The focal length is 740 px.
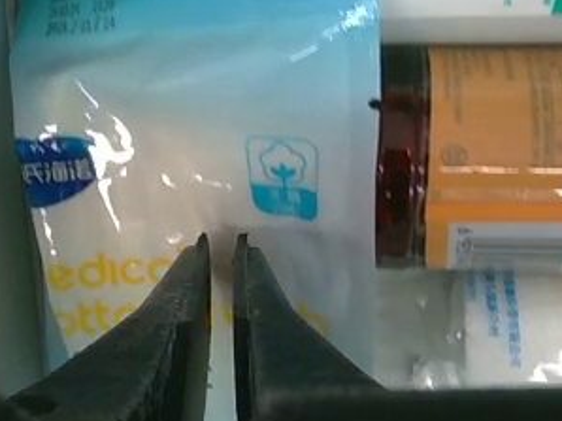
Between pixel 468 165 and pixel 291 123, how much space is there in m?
0.032

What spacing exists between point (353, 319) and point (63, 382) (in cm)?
7.5

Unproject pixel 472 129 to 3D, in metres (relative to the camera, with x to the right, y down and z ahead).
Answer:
(0.034, -0.014, 0.132)

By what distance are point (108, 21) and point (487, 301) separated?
0.095m

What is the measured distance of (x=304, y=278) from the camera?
146mm

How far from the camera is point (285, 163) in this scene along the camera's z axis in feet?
0.442

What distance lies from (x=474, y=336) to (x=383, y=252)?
2.9 centimetres

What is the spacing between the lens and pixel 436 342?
18.7cm

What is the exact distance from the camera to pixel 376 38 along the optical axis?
0.405 ft

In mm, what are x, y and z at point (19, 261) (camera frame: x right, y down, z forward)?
(-63, 12, 178)

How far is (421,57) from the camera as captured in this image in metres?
0.137

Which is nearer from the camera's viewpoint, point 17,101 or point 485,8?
point 485,8

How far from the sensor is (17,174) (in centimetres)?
17.6

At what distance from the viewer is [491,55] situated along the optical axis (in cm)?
13.6

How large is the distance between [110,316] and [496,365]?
0.265ft

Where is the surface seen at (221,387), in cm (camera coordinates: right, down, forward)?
(-1.3, 3.8, 16.3)

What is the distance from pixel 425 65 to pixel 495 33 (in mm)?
13

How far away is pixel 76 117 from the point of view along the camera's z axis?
14.6cm

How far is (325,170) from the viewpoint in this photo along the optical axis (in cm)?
13.3
